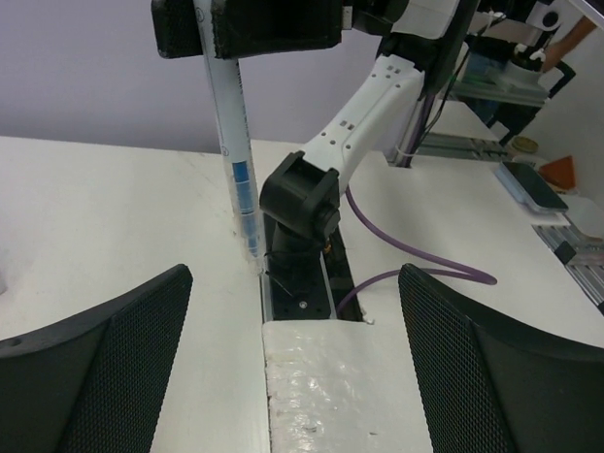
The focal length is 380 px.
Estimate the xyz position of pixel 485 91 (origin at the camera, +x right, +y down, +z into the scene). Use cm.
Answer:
(57.2, -42.2, 116.2)

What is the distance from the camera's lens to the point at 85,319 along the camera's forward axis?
0.09m

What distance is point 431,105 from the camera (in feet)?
2.18

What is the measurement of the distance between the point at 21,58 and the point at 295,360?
600mm

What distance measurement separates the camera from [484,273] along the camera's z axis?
1.844ft

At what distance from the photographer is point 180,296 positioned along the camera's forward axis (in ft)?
0.46

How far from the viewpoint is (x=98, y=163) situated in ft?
1.97

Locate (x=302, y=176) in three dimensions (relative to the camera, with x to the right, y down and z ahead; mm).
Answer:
(1, -55, 411)

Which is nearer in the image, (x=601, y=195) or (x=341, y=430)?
(x=341, y=430)

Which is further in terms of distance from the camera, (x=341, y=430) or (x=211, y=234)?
(x=211, y=234)

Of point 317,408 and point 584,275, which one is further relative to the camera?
point 584,275

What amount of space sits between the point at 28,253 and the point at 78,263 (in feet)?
0.19

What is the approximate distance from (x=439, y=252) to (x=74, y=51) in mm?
641

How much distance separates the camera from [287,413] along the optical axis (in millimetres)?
365

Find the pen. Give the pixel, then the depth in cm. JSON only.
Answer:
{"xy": [232, 148], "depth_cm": 12.4}

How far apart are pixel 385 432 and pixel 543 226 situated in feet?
1.77

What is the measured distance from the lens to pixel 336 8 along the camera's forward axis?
150mm

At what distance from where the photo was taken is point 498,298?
541mm
